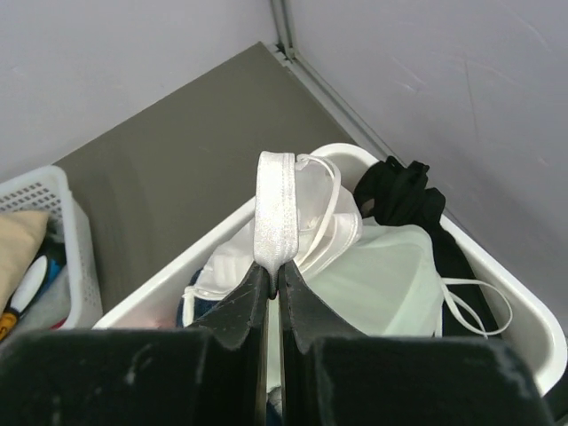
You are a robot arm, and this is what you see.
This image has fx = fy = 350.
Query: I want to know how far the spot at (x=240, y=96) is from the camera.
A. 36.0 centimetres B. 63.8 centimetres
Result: B
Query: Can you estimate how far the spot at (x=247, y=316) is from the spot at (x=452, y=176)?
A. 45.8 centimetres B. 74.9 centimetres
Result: A
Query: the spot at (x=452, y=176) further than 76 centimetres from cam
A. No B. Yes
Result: A
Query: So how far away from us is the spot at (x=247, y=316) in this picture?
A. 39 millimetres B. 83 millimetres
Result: B
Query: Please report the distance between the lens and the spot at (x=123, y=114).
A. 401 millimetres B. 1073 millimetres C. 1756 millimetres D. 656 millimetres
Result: D
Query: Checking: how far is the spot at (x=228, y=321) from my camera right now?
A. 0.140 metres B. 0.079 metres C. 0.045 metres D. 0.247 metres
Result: B
